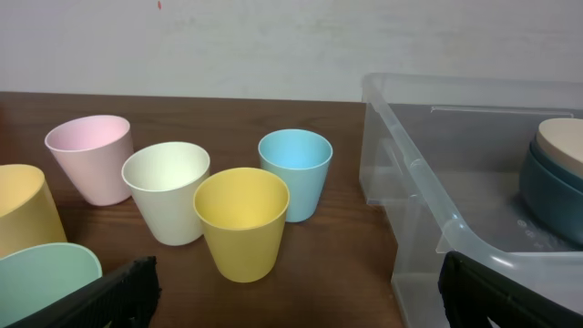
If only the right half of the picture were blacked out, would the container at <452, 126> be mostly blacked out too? Yes.
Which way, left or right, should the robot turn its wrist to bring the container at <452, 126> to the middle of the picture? Right.
